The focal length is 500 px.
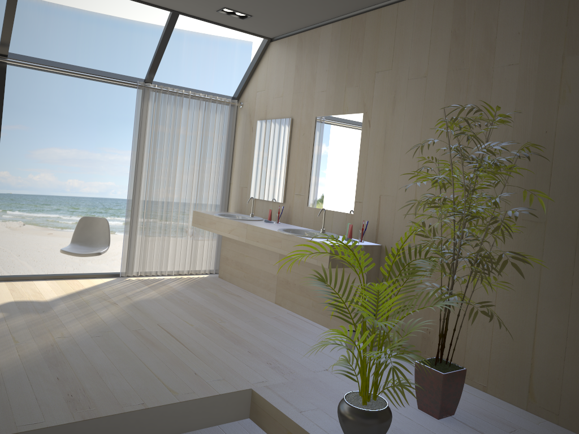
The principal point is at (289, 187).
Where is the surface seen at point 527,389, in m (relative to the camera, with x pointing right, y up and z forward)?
(1.40, -1.19, 2.94)

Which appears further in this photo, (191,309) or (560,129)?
(191,309)

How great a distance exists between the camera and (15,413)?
7.74 feet

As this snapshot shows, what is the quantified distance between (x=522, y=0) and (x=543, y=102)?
2.25 feet

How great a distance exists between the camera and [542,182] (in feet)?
9.71

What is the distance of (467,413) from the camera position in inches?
111

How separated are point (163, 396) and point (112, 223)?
13183 millimetres

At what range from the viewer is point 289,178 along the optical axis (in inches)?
200

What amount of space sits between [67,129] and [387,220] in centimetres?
1278

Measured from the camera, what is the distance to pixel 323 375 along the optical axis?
10.4ft

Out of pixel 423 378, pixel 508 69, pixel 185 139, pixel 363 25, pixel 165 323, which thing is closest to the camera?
pixel 423 378

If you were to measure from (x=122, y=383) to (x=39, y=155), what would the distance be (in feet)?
42.6

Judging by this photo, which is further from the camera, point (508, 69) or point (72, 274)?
point (72, 274)

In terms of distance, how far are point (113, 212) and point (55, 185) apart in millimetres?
1779

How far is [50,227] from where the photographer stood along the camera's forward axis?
47.0ft

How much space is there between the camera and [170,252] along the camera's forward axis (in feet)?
18.5

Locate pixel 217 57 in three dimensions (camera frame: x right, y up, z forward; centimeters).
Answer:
(-226, 408, 1581)

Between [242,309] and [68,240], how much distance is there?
11.7 metres

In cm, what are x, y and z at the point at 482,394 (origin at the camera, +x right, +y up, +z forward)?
(120, -130, 312)

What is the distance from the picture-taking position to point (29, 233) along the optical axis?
1408 cm

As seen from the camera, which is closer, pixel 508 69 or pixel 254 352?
pixel 508 69

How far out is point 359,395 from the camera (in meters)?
2.42

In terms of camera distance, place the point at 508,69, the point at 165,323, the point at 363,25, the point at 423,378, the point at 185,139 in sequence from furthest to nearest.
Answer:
the point at 185,139 > the point at 363,25 > the point at 165,323 > the point at 508,69 > the point at 423,378
